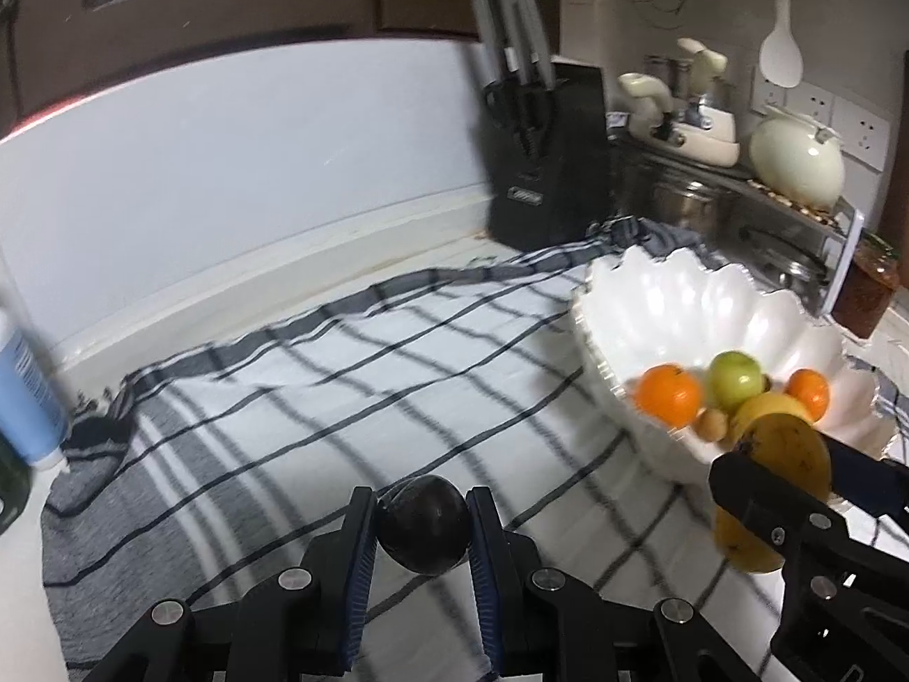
### From this photo, how wide is the small dark fruit located at (424, 524)? Reply in plain English.
About 0.026 meters across.

### How far is the small dark fruit located at (424, 524) from where the picture was taken? Reply in plain English.
Around 0.106 meters.

